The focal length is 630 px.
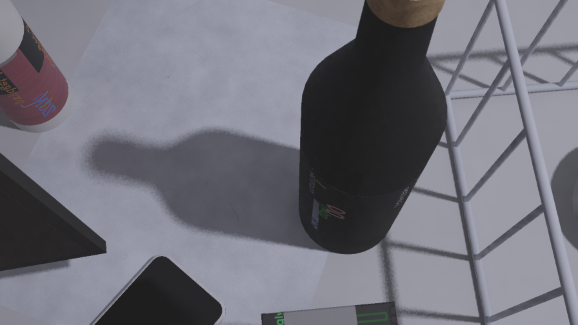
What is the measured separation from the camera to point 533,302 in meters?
0.38

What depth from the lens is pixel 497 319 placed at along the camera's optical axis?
44.8 centimetres

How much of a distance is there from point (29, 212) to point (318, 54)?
0.31m

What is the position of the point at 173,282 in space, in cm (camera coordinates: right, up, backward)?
(-8.6, -9.0, -47.6)

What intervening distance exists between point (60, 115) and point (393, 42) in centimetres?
36.1

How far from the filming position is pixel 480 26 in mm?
432

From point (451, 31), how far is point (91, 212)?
1.123 ft

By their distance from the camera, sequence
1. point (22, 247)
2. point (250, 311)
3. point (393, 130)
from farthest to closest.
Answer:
point (250, 311) → point (22, 247) → point (393, 130)

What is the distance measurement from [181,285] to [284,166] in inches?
4.91

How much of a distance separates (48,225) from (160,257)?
0.15m

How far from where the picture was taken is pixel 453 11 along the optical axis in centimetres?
56.8

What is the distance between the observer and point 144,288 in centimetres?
47.5

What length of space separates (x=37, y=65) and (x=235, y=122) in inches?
6.27

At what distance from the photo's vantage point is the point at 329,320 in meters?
0.31

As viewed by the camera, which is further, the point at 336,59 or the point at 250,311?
the point at 250,311

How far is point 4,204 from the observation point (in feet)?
0.99

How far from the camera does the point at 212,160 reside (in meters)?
0.52

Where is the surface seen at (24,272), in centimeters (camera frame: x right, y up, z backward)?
(-20.3, -8.5, -48.8)

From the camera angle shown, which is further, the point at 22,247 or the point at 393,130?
the point at 22,247

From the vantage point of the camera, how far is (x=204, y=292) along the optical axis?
1.554ft

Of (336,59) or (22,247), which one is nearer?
(336,59)

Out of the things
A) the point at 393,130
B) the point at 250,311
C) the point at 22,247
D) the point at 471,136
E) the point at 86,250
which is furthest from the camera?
the point at 471,136

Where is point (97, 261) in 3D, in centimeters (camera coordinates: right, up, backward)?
(-14.8, -7.7, -49.1)
